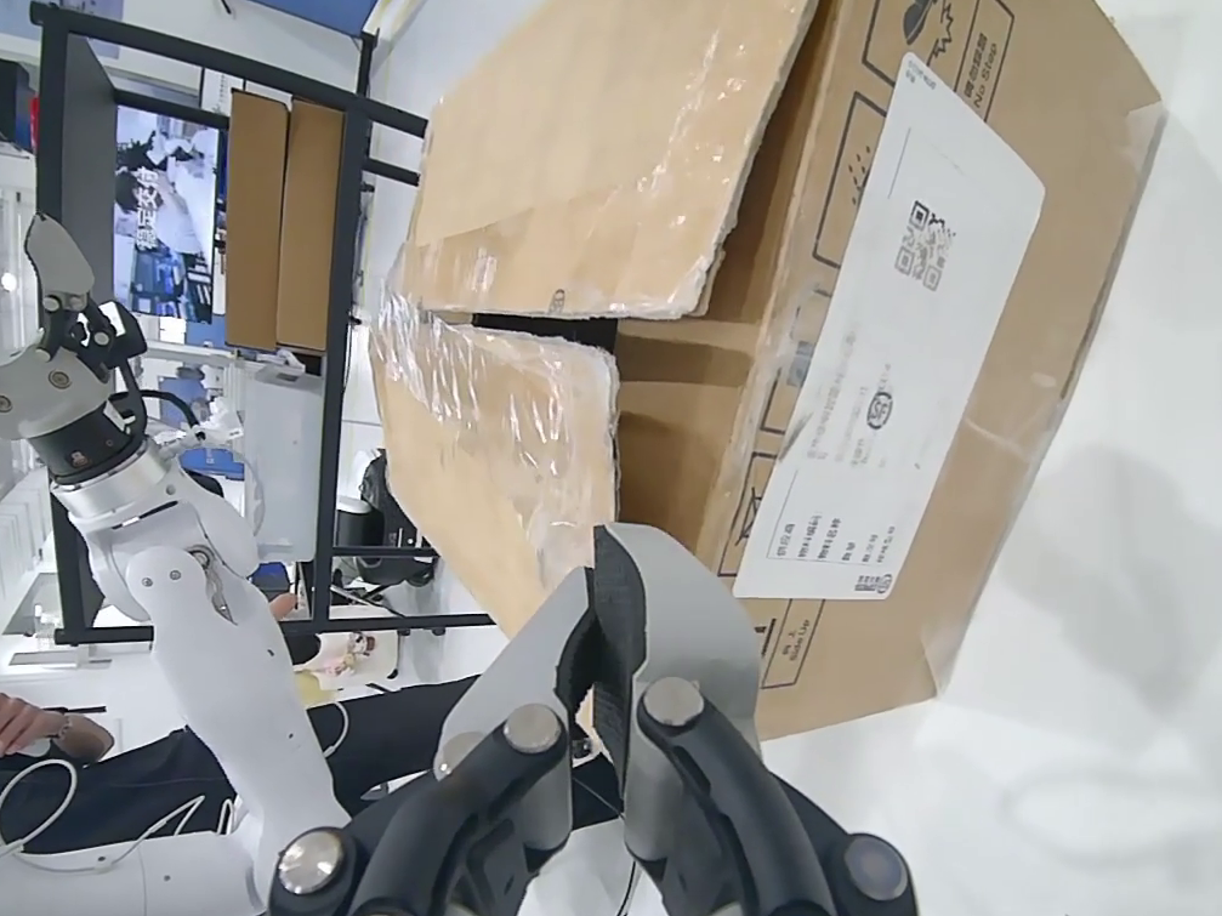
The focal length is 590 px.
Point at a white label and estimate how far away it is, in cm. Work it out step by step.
Pixel: (898, 359)
Edges: (822, 598), (977, 117)
Span in the image = √((977 − 822)² + (598 − 117)²) = 505 px
Actual span ≈ 13.6 cm
Depth = focal length × actual span / span in the image = 590 × 13.6 / 505 = 15.9 cm
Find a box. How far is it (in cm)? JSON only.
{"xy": [635, 199], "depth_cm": 15.3}
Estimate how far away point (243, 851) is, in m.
0.496
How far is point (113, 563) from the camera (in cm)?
40.3
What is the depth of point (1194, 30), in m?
0.177
